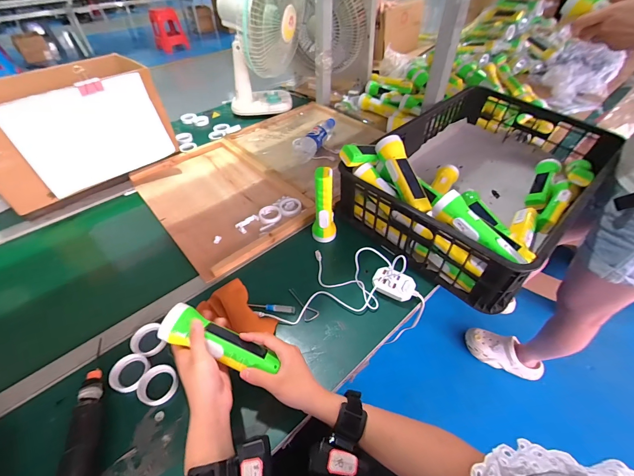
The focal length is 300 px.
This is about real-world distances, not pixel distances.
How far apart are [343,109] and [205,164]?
569 mm

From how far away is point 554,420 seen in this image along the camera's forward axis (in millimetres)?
1226

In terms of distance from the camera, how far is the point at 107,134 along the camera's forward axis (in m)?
0.760

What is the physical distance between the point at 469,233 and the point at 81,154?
897 millimetres

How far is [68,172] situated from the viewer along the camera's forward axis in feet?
2.418

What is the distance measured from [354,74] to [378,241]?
89.2 cm

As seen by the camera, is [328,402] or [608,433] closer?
[328,402]

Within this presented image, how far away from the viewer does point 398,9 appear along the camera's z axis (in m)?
1.338

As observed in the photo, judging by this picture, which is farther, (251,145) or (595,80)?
(595,80)

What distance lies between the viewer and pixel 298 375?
1.329 feet

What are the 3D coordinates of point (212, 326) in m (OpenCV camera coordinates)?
(-0.153, 0.128, 0.436)

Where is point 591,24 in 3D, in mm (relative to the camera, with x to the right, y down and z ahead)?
(496, -384, 532)

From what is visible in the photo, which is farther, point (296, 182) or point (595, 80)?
point (595, 80)

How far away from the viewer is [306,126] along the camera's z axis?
1072 mm

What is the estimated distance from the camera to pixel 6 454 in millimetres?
402

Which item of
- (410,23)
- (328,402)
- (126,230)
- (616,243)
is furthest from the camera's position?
(410,23)

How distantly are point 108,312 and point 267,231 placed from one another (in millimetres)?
723

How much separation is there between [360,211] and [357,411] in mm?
401

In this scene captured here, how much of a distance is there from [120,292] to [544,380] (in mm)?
1686

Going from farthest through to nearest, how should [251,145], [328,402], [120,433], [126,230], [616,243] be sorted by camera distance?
[251,145]
[126,230]
[616,243]
[120,433]
[328,402]

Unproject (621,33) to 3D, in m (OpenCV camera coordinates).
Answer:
(0.527, -0.353, 0.509)

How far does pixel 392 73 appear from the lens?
1290 millimetres

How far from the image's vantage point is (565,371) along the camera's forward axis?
1293 millimetres
